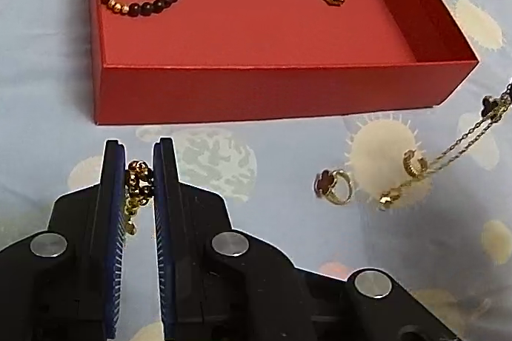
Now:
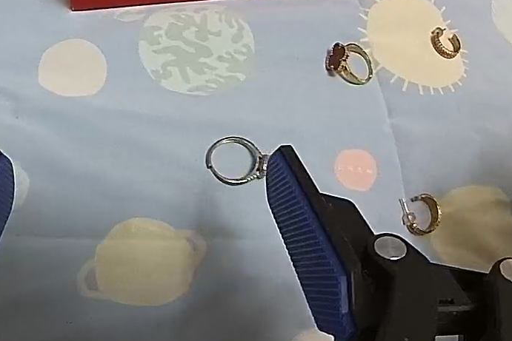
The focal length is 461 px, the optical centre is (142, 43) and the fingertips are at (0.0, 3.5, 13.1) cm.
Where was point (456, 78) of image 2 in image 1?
[421, 197]
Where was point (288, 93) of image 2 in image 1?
[282, 213]
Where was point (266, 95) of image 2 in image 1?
[264, 214]
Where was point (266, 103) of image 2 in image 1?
[264, 221]
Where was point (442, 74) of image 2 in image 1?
[410, 194]
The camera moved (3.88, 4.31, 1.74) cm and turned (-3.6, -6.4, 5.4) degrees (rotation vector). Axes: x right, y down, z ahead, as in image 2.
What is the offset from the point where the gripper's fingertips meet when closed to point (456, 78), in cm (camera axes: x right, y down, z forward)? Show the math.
Same point in image 1: (421, 197)
Lens distortion: too large to triangulate
Depth ≈ 19.6 cm
Right of the camera ≈ 16.2 cm
Down from the camera ≈ 1.8 cm
From the fingertips = (right, down, depth) - fingertips = (16.2, 1.8, 19.6) - (0.0, 3.5, 13.1) = (16.2, -1.7, 6.5) cm
Between the fingers? no
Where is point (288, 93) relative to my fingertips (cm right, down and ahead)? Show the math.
Same point in image 1: (282, 213)
Lens distortion: too large to triangulate
Depth ≈ 19.1 cm
Right of the camera ≈ 6.3 cm
Down from the camera ≈ 2.2 cm
From the fingertips = (right, down, depth) - fingertips = (6.3, 2.2, 19.1) - (0.0, 3.5, 13.1) = (6.3, -1.3, 6.0) cm
Between the fingers? no
